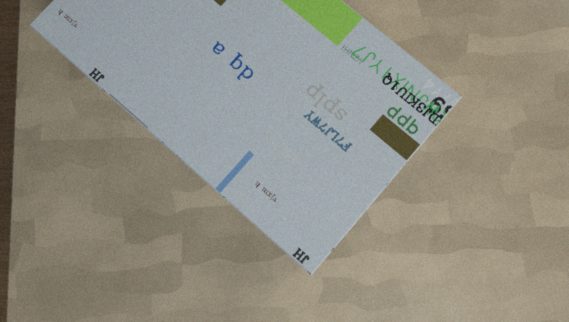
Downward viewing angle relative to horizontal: 82 deg
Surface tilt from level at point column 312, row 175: 0 deg
